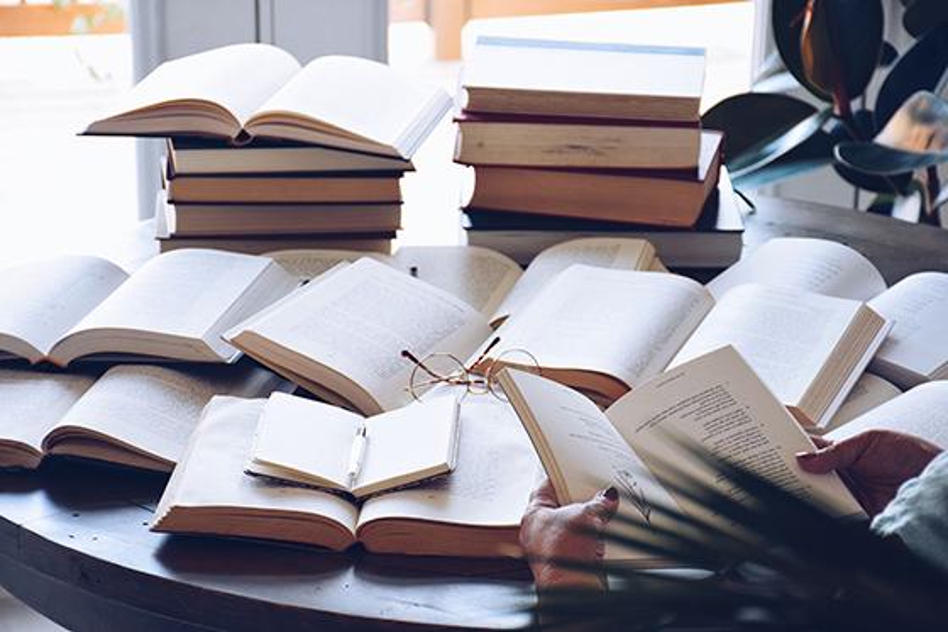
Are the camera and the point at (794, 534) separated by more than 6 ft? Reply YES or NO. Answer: NO
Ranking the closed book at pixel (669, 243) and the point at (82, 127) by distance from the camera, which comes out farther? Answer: The point at (82, 127) is the farther one.
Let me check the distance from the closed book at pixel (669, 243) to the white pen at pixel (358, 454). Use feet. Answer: It's about 2.4 ft.
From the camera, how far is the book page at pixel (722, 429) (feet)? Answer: 6.1 ft.
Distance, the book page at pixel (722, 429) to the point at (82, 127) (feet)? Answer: Just about 5.2 ft.
